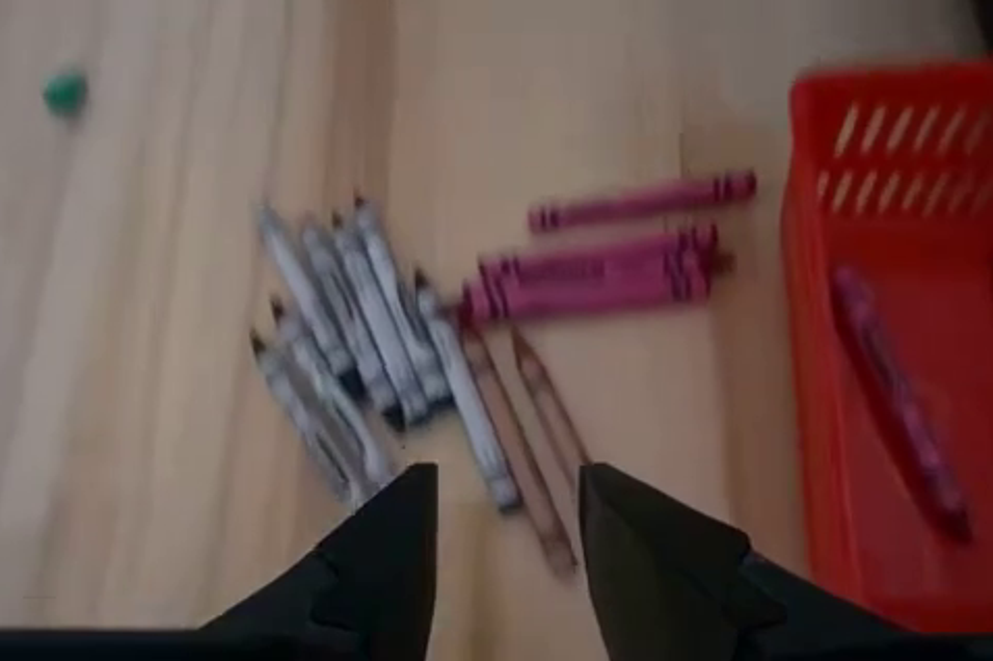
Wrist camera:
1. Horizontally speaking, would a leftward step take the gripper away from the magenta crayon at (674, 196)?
yes
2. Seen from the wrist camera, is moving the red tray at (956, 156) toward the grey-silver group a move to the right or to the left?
left
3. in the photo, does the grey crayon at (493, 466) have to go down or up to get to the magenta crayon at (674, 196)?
up
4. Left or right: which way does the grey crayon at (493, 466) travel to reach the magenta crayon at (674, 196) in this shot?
right
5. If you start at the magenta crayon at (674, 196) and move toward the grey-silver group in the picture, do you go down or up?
down
